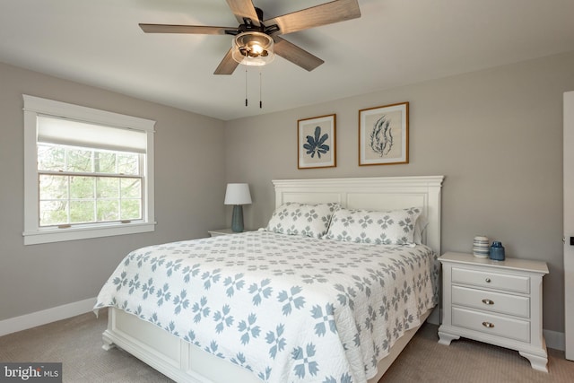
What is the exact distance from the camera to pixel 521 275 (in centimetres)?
223

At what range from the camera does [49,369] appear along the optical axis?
2.08 metres

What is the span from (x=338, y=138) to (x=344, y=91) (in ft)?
1.78

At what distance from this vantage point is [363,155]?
3398 mm

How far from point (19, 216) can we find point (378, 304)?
123 inches

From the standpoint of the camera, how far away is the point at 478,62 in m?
2.57

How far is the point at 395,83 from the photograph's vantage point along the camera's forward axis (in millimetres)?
3078

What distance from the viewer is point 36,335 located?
260 centimetres

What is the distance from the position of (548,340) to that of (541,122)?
1.79 metres

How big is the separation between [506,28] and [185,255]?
2.70m

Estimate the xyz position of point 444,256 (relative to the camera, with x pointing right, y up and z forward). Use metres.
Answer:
(1.38, -0.57, 2.63)

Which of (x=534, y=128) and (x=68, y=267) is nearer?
(x=534, y=128)

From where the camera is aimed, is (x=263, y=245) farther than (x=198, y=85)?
No

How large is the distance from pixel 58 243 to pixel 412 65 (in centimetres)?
373

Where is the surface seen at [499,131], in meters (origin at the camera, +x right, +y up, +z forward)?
(1.87, 0.53, 2.65)

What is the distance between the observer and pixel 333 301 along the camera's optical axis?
55.3 inches

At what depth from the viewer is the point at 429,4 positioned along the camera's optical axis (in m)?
1.79

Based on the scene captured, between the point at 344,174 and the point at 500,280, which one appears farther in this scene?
the point at 344,174

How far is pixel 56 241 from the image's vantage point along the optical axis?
9.64 ft

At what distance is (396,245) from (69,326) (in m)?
3.07

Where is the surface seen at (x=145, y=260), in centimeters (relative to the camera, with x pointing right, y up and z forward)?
(-101, -49, 215)
